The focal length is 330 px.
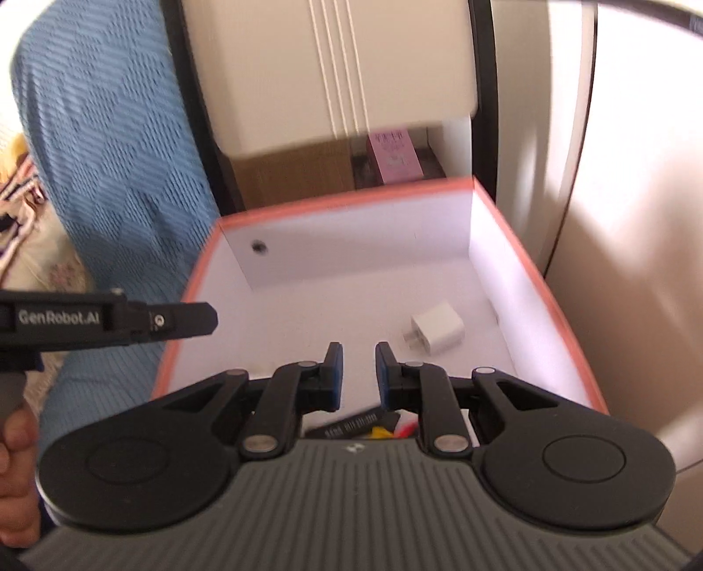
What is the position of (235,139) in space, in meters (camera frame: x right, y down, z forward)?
(-0.128, -0.146, 0.303)

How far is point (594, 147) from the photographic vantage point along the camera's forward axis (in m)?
0.266

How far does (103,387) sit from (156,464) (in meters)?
0.444

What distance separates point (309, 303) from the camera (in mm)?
383

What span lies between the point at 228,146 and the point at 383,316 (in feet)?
0.816

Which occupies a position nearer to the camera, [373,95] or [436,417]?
[436,417]

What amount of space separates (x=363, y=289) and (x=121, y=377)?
35.4 centimetres

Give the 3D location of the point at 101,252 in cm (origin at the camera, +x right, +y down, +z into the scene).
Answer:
(-42.5, -4.5, 41.9)

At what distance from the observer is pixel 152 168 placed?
335 mm

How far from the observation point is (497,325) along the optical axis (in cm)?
31.4

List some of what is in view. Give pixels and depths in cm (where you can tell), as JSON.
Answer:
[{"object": "black lighter", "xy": [347, 425], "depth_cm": 26.7}, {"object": "white plug charger", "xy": [437, 330], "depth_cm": 30.8}, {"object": "salmon-pink box", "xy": [545, 303], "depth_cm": 20.6}, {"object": "yellow screwdriver", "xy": [379, 433]}, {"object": "blue quilted cover", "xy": [109, 131], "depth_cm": 28.6}, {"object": "small pink carton", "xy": [395, 156], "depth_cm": 113.7}]

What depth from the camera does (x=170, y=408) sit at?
0.067m

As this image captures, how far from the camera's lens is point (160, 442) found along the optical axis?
0.168 ft

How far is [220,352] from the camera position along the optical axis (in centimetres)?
30.3

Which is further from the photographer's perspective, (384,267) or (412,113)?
(384,267)

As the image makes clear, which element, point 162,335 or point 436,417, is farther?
point 162,335

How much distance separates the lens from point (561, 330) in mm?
188

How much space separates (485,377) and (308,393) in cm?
5.1
